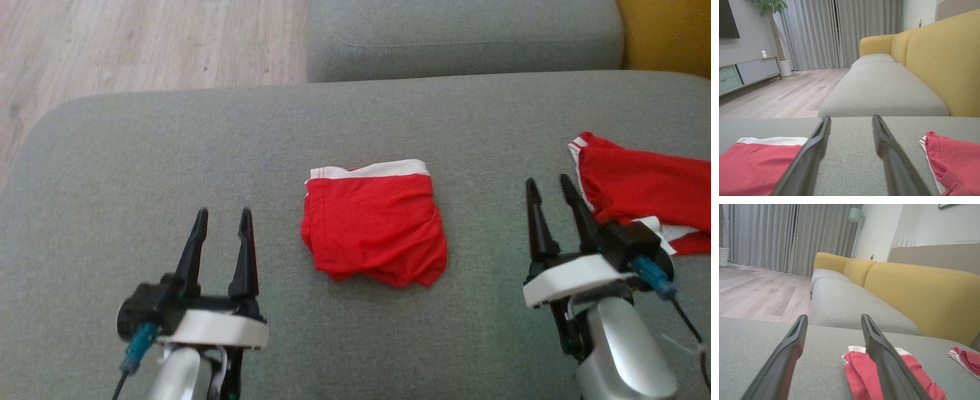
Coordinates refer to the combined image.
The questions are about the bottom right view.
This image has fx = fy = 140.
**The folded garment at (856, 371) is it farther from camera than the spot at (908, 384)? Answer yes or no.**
Yes.

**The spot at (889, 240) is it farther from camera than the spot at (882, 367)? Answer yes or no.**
Yes.

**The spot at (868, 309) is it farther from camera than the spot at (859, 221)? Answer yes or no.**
No.

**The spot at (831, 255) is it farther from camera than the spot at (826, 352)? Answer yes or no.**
Yes.

